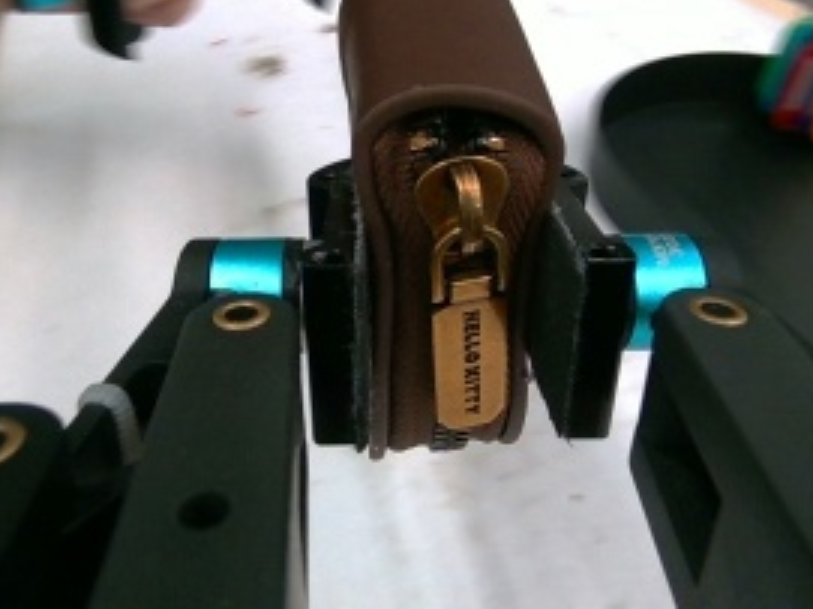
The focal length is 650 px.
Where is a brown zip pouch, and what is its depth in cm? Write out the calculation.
Location: (457, 136)
Edges: (355, 174), (562, 158)
Size in the image = √((562 - 355)² + (174 - 158)²) = 208 px
True size ≈ 2.9 cm
Distance from the camera = focal length × true size / size in the image = 650 × 2.9 / 208 = 9.1 cm
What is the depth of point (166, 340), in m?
0.08
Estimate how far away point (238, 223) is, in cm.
29.7
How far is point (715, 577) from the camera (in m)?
0.06
